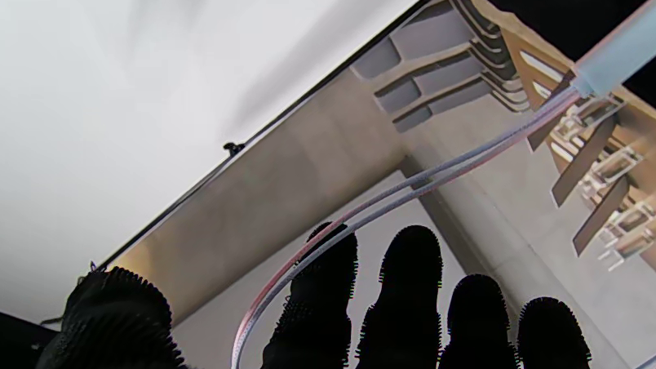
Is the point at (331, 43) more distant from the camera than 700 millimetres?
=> Yep.
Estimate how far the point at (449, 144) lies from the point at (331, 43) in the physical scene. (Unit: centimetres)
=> 95.5
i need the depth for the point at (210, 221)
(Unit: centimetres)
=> 104.4
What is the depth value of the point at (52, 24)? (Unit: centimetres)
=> 140.5
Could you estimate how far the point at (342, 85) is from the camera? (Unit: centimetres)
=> 99.3
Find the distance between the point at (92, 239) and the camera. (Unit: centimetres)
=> 195.9
